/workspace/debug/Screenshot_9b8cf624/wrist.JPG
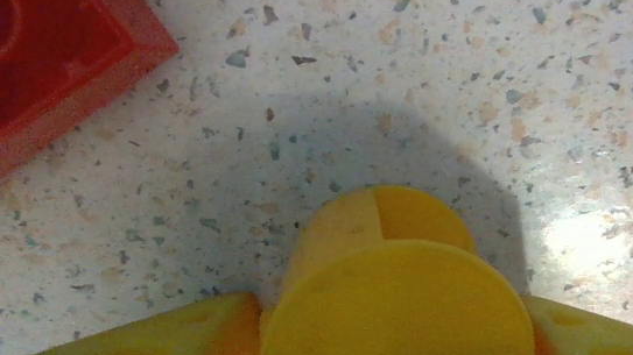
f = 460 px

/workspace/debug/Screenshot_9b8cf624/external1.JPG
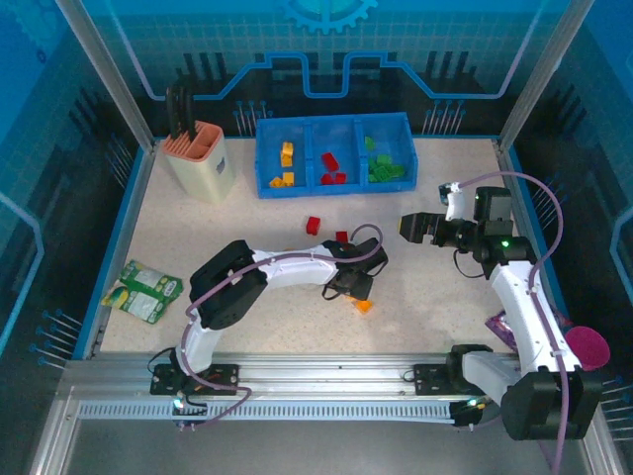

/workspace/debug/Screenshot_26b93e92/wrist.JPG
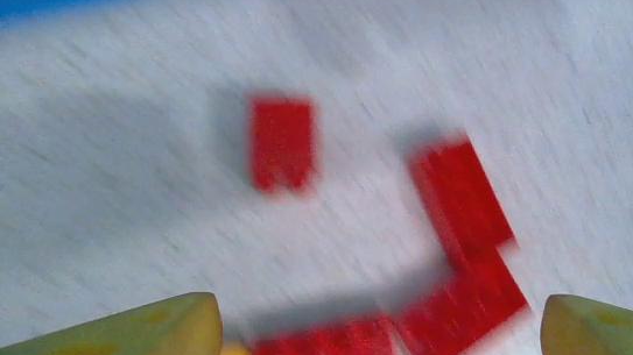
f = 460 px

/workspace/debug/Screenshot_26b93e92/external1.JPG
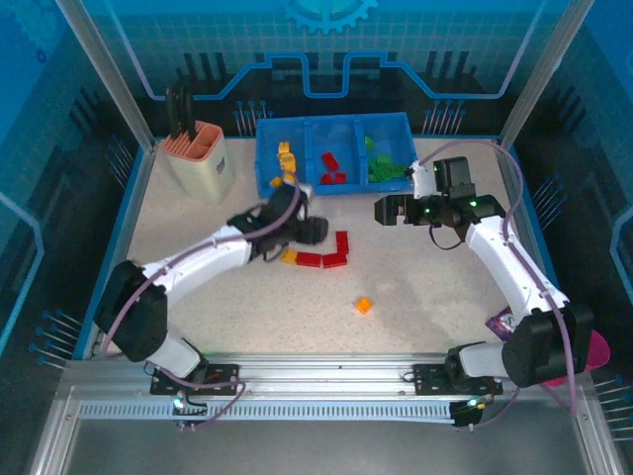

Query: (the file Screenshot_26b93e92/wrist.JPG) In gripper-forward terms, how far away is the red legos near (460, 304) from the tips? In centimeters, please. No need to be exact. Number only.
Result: 10
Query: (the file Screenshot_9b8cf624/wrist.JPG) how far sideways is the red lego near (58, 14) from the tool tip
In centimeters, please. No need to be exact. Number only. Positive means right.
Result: -4
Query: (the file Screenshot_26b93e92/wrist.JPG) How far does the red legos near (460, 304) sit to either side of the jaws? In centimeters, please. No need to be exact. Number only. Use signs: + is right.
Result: +4
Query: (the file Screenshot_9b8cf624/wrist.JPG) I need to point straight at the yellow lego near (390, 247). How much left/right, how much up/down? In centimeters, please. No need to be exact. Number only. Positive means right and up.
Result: [+0, +3]
